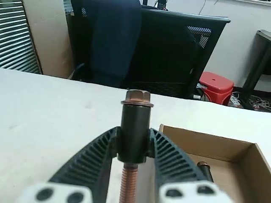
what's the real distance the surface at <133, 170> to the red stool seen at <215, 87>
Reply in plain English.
About 1312 mm apart.
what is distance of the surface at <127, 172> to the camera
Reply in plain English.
It's roughly 123 mm from the lens.
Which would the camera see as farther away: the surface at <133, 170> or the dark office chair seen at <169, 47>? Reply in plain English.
The dark office chair seen at <169, 47> is farther.
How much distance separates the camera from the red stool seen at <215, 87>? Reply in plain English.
1313 mm or so.
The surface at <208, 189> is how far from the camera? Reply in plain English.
77 mm, roughly.
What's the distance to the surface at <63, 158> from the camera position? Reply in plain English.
Approximately 301 mm.
